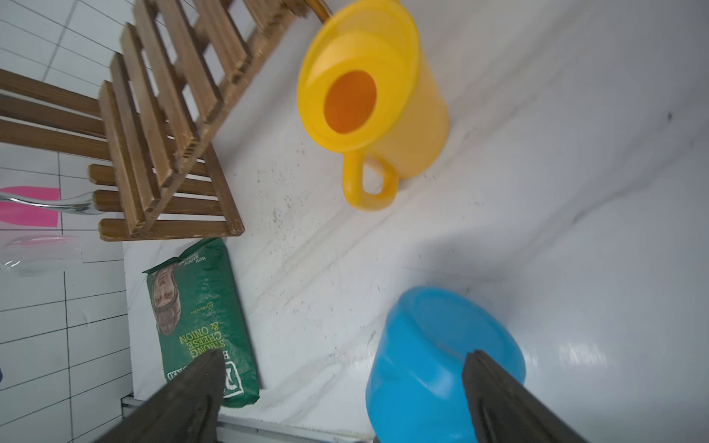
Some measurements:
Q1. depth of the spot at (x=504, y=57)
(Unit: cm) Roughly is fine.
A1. Looks like 22 centimetres.

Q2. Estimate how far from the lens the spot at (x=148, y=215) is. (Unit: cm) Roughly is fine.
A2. 27 centimetres, roughly.

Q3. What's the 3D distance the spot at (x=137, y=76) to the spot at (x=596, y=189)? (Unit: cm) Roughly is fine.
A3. Best guess: 45 centimetres.

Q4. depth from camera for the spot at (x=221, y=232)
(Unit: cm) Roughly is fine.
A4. Looks like 38 centimetres.

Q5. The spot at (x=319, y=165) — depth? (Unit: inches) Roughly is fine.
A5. I'd estimate 13 inches.

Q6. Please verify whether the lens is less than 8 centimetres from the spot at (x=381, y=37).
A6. No

